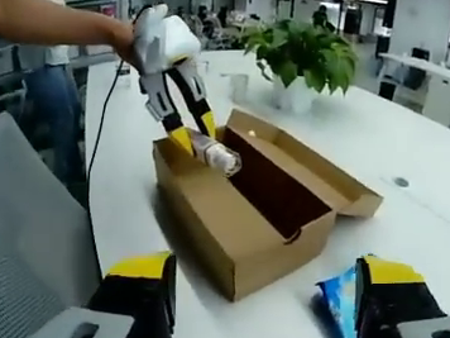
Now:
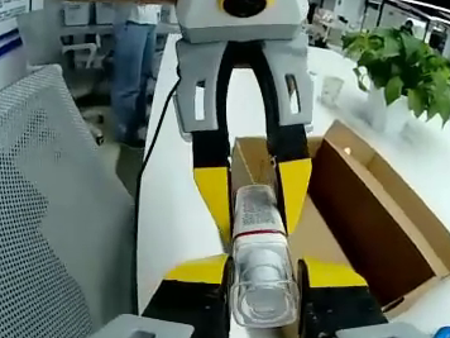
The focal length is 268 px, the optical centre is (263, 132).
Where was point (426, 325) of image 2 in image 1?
[351, 259]
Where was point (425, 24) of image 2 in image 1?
[338, 5]
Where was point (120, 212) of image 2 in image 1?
[77, 220]
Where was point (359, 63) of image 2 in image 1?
[259, 57]
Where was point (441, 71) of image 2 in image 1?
[334, 47]
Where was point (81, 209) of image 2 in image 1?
[46, 217]
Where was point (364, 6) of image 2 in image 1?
[275, 0]
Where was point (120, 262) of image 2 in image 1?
[85, 258]
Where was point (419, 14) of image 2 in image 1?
out of view
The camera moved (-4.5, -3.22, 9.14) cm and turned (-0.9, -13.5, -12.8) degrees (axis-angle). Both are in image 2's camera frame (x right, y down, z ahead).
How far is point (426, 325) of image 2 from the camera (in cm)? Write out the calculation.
In image 1: (351, 259)
Lens distortion: too large to triangulate
Estimated depth ~ 22.9 cm
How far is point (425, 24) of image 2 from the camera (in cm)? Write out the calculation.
In image 1: (338, 5)
Lens distortion: too large to triangulate
Estimated depth ~ 484.1 cm
